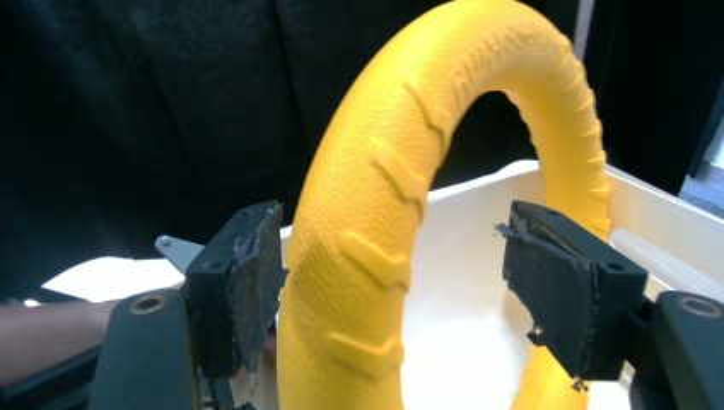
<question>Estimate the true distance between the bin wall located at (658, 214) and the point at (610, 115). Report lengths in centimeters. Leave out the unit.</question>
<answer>96.7</answer>
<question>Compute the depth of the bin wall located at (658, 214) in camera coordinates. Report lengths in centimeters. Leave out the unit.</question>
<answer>44.8</answer>
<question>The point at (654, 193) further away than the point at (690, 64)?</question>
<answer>no</answer>
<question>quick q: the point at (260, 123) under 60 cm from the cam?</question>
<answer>no</answer>
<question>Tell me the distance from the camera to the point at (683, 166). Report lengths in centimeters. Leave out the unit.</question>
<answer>106.6</answer>
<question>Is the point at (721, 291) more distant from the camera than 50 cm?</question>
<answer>no</answer>
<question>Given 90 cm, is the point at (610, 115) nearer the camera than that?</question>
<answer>no</answer>
